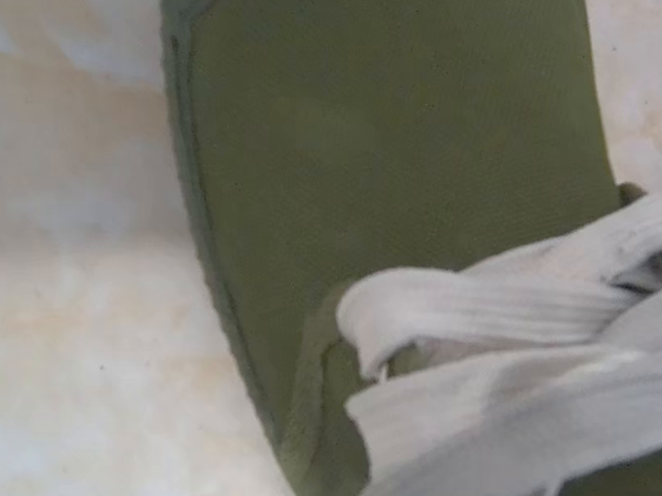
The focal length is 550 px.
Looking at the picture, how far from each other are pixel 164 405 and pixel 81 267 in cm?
3.6

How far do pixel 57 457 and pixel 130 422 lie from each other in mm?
16

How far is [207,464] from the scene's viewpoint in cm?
14.7

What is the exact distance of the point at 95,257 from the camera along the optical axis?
0.436 feet

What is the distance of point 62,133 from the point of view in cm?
12.8

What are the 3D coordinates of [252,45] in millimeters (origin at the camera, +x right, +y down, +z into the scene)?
(-13, -34, 107)

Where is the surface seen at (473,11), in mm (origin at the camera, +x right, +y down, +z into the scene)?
(27, -41, 101)

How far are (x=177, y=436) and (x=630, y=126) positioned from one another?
0.534 feet

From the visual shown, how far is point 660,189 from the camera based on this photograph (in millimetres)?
180

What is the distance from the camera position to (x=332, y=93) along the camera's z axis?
4.03 inches

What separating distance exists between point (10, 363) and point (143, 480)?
0.040 metres

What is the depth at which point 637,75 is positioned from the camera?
0.171 meters

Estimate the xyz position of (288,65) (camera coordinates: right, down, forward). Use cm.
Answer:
(-0.7, -3.1, 10.5)

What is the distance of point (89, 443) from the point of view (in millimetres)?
138

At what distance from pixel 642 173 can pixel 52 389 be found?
18.3 centimetres

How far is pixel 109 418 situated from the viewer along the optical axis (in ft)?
0.455

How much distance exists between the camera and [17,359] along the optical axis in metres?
0.132
